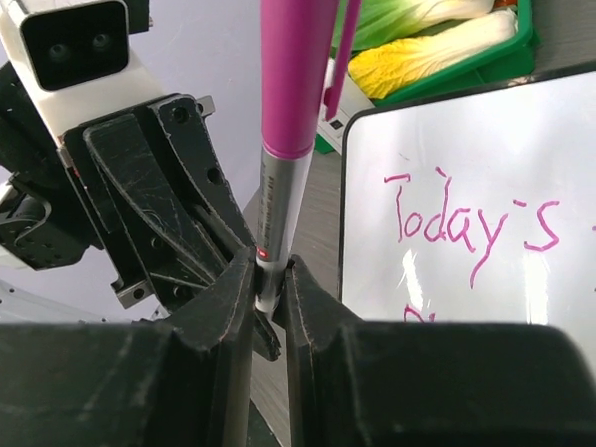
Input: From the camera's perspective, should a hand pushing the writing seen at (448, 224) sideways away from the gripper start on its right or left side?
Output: left
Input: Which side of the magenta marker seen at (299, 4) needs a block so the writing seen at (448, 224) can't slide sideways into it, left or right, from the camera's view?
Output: right
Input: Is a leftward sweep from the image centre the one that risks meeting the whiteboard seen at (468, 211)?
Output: no
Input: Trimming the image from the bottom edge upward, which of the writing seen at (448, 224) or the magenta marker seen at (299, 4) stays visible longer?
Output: the magenta marker
